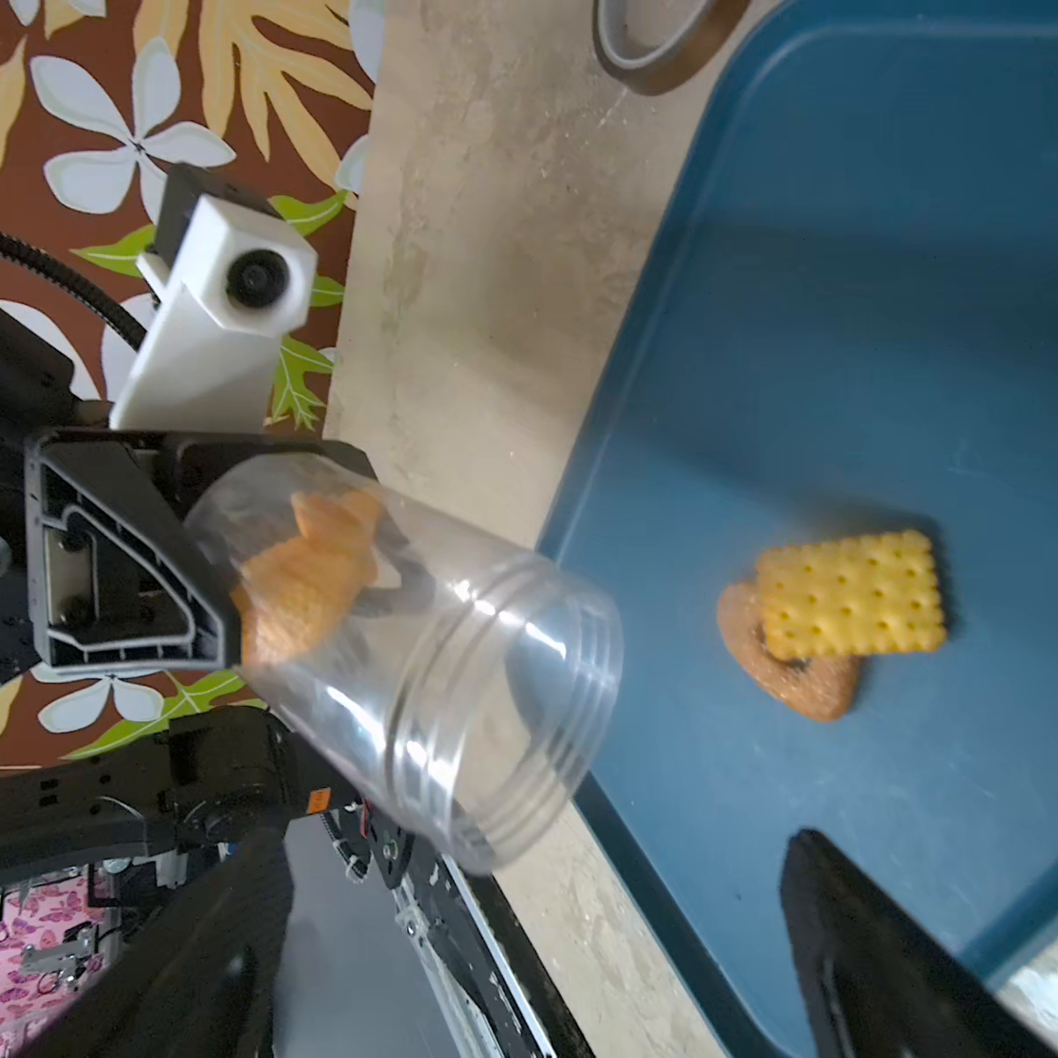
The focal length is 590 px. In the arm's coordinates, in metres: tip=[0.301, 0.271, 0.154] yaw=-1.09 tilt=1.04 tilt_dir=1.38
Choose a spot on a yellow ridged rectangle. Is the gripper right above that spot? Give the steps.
Yellow ridged rectangle: at (845, 596)
Spot straight below the gripper: (905, 740)
Offset right in the picture ≈ -0.006 m
Offset up in the picture ≈ 0.040 m
Picture right, in the arm's axes = (cos(yaw), sin(yaw)) = (cos(-1.09), sin(-1.09)) = (0.462, -0.887)
Picture up, in the arm's axes = (-sin(yaw), cos(yaw)) = (0.887, 0.462)
Move = offset right × picture right + offset up × picture up = -0.006 × (0.462, -0.887) + 0.040 × (0.887, 0.462) = (0.033, 0.024) m
Goal = tip + move = (0.301, 0.271) + (0.033, 0.024) = (0.334, 0.295) m
Distance to move = √(0.033² + 0.024²) = 0.041 m
Lined up (within 0.02 m)? 0.041 ≥ 0.02, so no
